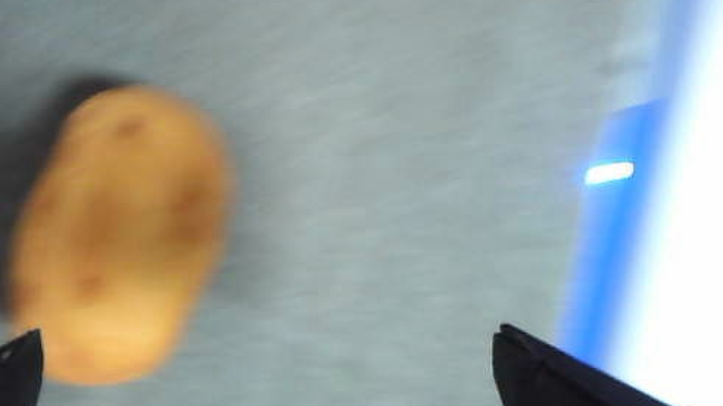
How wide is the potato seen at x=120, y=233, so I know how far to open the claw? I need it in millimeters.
About 60 mm.

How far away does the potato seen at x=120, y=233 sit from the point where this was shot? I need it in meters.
Approximately 0.187 m.

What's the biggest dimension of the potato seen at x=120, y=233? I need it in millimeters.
91 mm.

